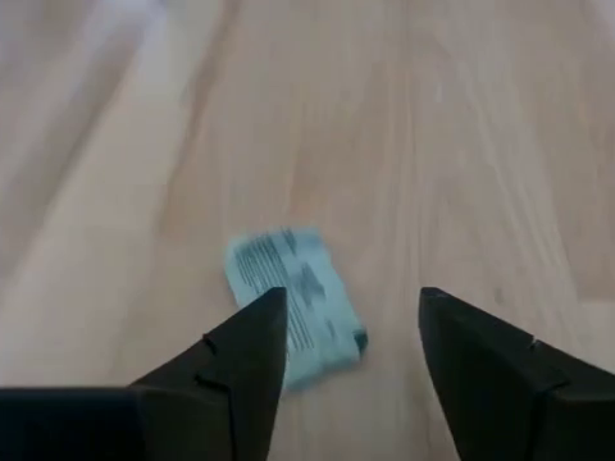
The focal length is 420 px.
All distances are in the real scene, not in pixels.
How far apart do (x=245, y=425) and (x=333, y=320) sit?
0.209 feet

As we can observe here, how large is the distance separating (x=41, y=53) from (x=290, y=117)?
0.159 m

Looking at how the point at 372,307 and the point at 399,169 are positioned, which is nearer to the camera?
the point at 372,307

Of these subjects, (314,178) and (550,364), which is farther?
(314,178)

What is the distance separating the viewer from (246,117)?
18.8cm

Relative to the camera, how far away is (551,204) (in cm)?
14.7

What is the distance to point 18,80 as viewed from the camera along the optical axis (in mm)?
221

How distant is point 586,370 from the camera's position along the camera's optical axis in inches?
2.46

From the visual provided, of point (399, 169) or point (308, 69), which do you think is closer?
point (399, 169)

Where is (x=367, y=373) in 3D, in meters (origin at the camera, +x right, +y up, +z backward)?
(0.017, -0.042, -0.120)

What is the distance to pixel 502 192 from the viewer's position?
0.499 ft

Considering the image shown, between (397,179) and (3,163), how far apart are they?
17.4 centimetres

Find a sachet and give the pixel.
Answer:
(295, 305)

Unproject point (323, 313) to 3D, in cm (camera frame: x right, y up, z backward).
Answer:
(0.5, -2.6, -12.9)

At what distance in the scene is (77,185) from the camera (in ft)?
0.568

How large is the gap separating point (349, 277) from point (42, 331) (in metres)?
0.103

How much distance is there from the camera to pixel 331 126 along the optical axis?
180mm

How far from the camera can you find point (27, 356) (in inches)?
5.19
